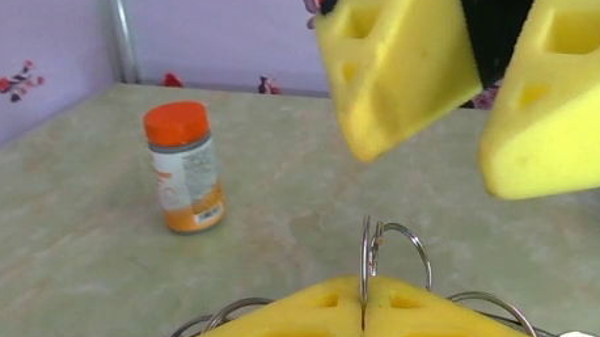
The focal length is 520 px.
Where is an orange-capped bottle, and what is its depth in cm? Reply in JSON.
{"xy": [184, 167], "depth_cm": 42.8}
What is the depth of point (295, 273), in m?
0.41
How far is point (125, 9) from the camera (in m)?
0.82
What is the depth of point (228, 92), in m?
0.76
